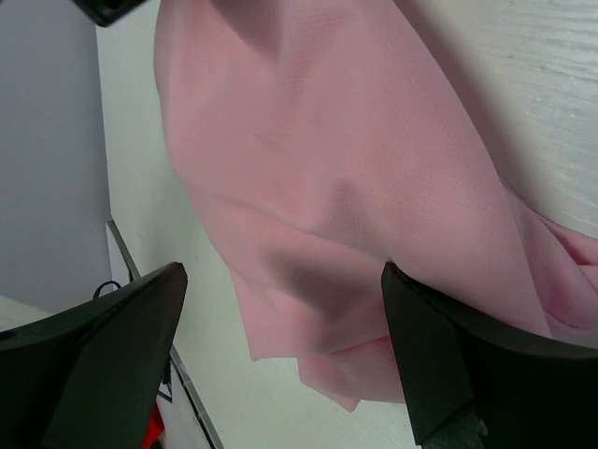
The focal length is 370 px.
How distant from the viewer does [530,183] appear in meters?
0.116

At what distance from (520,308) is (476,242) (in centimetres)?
2.3

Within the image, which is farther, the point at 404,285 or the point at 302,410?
the point at 302,410

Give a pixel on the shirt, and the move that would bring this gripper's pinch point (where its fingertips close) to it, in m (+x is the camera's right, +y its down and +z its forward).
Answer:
(346, 178), offset (0.023, -0.035, -0.018)

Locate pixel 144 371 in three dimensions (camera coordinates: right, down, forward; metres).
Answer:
(-0.047, 0.043, 0.109)

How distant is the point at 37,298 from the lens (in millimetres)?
819

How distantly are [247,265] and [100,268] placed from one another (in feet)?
2.668

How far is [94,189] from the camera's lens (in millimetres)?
765

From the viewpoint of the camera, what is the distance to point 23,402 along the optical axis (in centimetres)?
6.2

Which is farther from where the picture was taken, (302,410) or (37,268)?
(37,268)

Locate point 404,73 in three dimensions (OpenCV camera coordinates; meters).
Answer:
(0.033, -0.049, 0.114)

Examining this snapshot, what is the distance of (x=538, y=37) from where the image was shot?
107 millimetres

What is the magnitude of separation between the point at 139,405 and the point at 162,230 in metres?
0.394

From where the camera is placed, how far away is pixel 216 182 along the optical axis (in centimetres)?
19.2

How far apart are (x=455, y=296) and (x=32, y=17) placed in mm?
753

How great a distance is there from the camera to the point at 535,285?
11.1 centimetres

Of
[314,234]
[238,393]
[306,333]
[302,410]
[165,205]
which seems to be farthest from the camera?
[165,205]

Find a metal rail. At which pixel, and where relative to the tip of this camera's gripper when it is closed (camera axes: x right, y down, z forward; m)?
(193,397), offset (-0.135, 0.207, 0.337)

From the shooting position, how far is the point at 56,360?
69 millimetres
